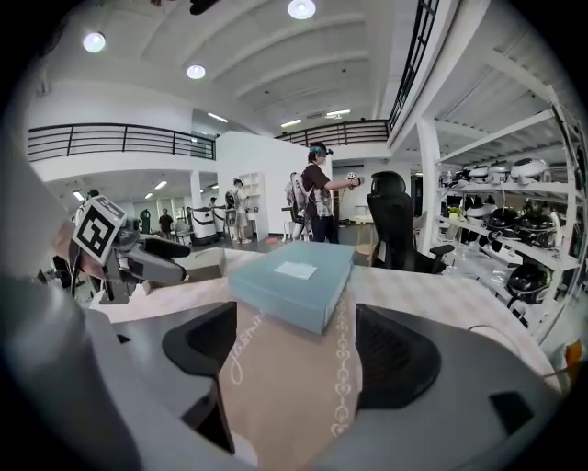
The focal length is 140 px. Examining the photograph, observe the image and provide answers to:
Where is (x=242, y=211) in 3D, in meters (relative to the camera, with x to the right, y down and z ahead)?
(-1.343, -0.635, 3.320)

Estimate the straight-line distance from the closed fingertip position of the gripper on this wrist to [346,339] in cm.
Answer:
15.7

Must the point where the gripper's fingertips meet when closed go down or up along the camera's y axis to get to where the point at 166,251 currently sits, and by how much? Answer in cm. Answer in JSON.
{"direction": "up", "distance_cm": 2.5}

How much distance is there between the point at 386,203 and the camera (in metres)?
0.82

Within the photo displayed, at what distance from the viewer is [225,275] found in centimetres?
40.5

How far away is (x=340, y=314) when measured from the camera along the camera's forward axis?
9.35 inches

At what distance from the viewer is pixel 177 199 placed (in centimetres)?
749.2

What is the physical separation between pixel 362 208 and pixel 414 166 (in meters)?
2.98

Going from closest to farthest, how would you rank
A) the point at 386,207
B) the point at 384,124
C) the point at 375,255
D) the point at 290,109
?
the point at 386,207 → the point at 375,255 → the point at 384,124 → the point at 290,109

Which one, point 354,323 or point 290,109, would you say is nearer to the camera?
point 354,323

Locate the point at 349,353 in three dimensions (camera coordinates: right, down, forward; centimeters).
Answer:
(7.7, 16.8, 15.6)

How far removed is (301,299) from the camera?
0.21 m

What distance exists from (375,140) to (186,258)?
5412 mm

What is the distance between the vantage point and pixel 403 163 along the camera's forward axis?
4.10 meters

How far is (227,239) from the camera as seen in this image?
13.418ft

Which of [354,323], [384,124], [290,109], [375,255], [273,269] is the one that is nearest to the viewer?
[354,323]

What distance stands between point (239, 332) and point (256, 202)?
3960 mm

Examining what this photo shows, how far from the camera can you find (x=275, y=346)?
0.18 meters

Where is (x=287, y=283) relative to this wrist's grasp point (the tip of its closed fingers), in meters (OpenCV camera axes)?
(-0.009, 0.036, 0.146)

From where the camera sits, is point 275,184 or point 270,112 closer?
point 275,184

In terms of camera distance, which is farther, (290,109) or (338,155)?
(290,109)

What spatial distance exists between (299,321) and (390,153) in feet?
16.98

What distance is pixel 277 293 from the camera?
0.728 feet

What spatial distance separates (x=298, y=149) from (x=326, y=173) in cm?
94.9

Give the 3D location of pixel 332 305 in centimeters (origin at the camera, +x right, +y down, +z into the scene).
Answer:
(6.2, 11.8, 21.7)

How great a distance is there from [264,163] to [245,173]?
27.84 inches

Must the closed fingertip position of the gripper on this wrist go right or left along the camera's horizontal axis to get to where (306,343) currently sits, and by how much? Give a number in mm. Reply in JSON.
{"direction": "right", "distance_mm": 24}
